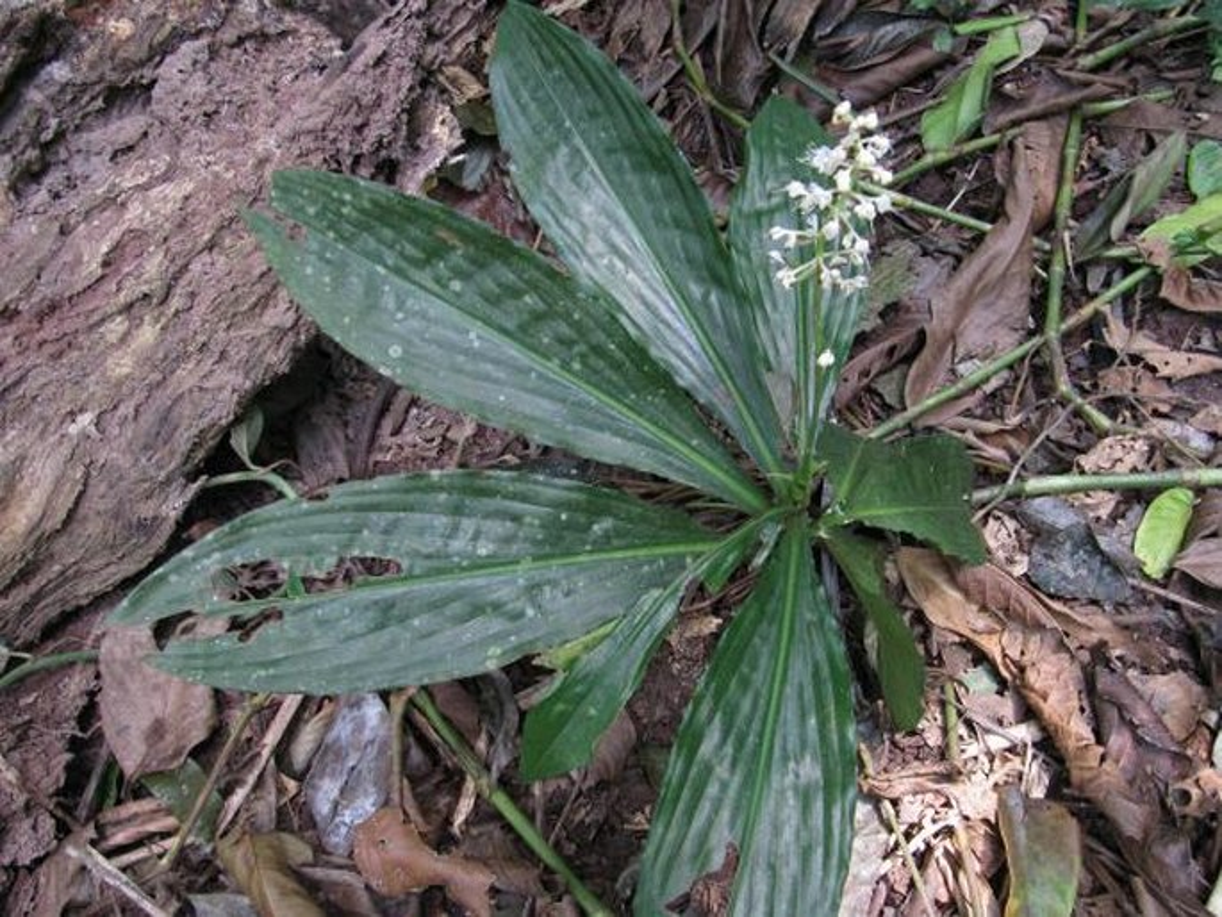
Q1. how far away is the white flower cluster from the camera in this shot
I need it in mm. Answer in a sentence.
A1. The distance from the camera to the white flower cluster is 558 millimeters.

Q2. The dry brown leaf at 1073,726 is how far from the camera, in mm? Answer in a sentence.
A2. The dry brown leaf at 1073,726 sits 646 millimeters from the camera.

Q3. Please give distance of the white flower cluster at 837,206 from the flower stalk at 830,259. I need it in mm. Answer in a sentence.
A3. Measured in 3D, the distance from the white flower cluster at 837,206 to the flower stalk at 830,259 is 39 millimeters.

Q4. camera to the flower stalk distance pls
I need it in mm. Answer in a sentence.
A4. From where the picture was taken, the flower stalk is about 594 millimeters away.

